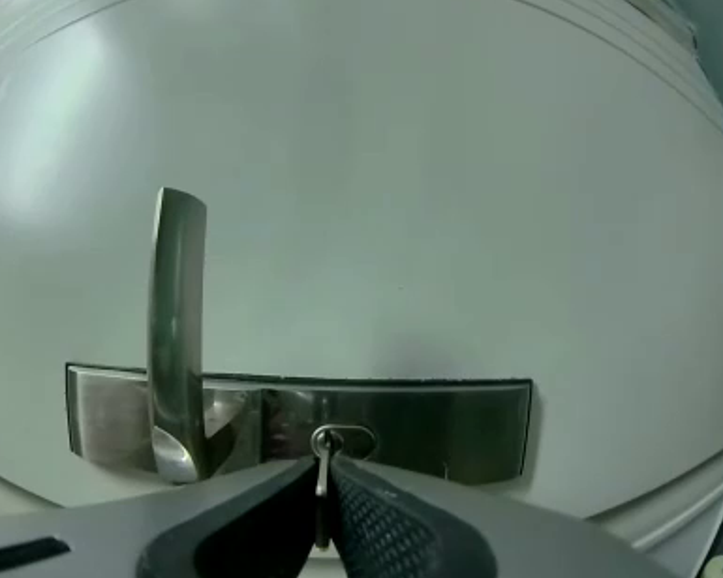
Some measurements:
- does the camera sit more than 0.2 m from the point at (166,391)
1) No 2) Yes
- 1
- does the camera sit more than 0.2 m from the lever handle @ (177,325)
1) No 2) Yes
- 1
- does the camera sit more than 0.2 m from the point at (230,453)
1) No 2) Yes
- 1
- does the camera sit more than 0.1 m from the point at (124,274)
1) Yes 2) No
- 1
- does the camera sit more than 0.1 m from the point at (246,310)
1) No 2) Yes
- 2
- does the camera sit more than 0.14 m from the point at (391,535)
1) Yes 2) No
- 2
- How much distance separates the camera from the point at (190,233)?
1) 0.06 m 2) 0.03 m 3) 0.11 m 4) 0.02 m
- 3
